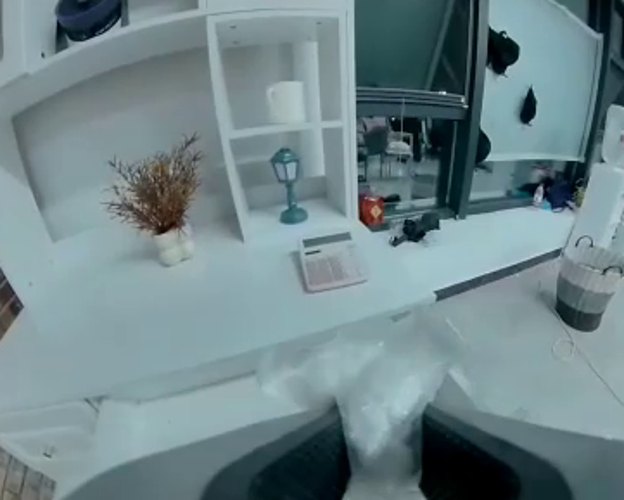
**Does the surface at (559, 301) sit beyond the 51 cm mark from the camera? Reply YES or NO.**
YES.

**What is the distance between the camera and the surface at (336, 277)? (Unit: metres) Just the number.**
0.452

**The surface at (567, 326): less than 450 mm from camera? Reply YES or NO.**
NO.

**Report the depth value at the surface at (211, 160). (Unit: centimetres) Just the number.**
80.3

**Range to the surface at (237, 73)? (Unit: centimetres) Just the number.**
73.8

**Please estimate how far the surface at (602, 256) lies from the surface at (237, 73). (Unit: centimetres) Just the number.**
201.6

